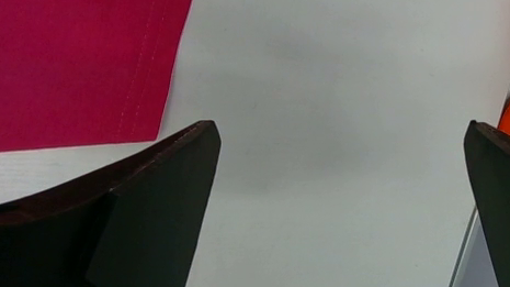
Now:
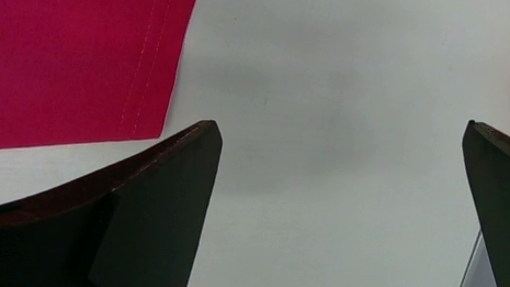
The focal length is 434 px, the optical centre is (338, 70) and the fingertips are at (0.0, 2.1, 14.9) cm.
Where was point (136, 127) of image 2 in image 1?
[133, 130]
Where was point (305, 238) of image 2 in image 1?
[299, 237]
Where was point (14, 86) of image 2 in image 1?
[22, 93]
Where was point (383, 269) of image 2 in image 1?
[375, 268]
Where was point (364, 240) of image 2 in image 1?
[357, 239]
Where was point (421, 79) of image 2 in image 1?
[405, 85]
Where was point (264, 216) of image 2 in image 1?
[258, 215]
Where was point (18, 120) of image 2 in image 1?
[24, 124]
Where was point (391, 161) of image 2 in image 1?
[381, 162]
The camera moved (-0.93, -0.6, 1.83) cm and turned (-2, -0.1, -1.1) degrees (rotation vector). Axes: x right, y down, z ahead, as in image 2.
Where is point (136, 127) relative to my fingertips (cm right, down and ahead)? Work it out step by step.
Match in image 1: (133, 130)
Lens distortion: small
With the camera's turn undone = (133, 130) rotated by (2, 0.1, 1.1) degrees = (134, 111)
Disparity in y = 111 - 127 = -16 px
Pixels from centre = 111 - 70 = 41 px
Depth = (focal length · move down - pixels from centre · move ahead) / disparity = (434 · (-0.6) - 41 · 1.83) / (-16) = (-260.4 - 75.03) / (-16) = -335.43 / (-16) = 21.0 cm
Right of the camera = (x - centre x) · depth / focal length = (136 - 338) · 21.0 / 434 = -9.8 cm
Down from the camera = (y - centre y) · depth / focal length = (127 - 70) · 21.0 / 434 = 2.8 cm
From the fingertips = (right, down, depth) - fingertips = (-9.8, 2.8, 21.0) - (0.0, 2.1, 14.9) = (-9.8, 0.7, 6.1) cm
Would closing now pinch that exact spot? no
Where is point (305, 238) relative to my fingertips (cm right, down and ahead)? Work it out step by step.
Match in image 1: (299, 237)
Lens distortion: small
With the camera's turn undone = (299, 237) rotated by (2, 0.1, 1.1) degrees = (297, 219)
Disparity in y = 219 - 238 = -19 px
Pixels from centre = 219 - 70 = 149 px
Depth = (focal length · move down - pixels from centre · move ahead) / disparity = (434 · (-0.6) - 149 · 1.83) / (-19) = (-260.4 - 272.67) / (-19) = -533.07 / (-19) = 28.1 cm
Right of the camera = (x - centre x) · depth / focal length = (305 - 338) · 28.1 / 434 = -2.1 cm
Down from the camera = (y - centre y) · depth / focal length = (238 - 70) · 28.1 / 434 = 10.9 cm
From the fingertips = (right, down, depth) - fingertips = (-2.1, 10.9, 28.1) - (0.0, 2.1, 14.9) = (-2.1, 8.8, 13.2) cm
Would closing now pinch that exact spot? no
